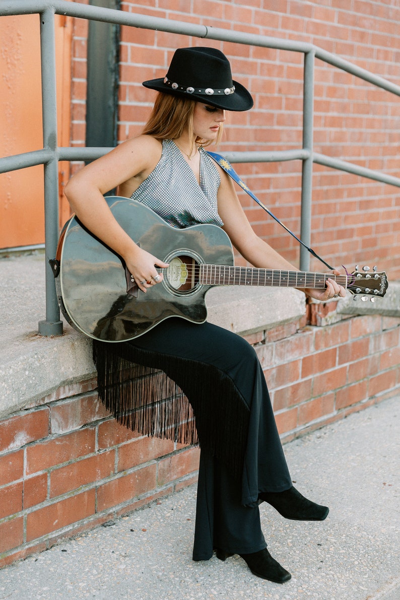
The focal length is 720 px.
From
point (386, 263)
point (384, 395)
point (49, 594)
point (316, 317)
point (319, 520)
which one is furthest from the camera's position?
point (386, 263)

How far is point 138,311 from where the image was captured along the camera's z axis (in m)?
2.27

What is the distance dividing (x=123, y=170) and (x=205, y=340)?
60 centimetres

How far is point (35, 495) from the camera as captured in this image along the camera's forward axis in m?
2.33

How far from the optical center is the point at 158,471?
2795 millimetres

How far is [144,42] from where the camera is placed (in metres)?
3.53

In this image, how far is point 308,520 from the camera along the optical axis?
2.54 m

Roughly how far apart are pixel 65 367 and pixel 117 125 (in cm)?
162

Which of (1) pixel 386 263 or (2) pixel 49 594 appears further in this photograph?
(1) pixel 386 263

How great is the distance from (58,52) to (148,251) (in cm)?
168

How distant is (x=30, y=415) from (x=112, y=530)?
57 cm

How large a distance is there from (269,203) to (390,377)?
4.04ft

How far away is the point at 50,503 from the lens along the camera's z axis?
2381mm

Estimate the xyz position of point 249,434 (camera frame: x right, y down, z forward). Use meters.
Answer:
(0.16, 0.42, 2.25)

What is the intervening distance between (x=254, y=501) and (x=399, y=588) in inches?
21.8

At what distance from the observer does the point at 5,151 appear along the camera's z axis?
348 cm

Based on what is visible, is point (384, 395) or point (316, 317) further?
point (384, 395)

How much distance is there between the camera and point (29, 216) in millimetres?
3662

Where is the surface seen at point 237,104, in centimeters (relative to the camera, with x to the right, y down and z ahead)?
(12, -65, 238)

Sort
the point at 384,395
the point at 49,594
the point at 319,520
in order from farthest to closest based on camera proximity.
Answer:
the point at 384,395, the point at 319,520, the point at 49,594

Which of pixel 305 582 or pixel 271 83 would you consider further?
pixel 271 83

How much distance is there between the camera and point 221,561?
2.39m

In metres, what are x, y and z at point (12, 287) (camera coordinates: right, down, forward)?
(-0.81, -0.05, 3.10)
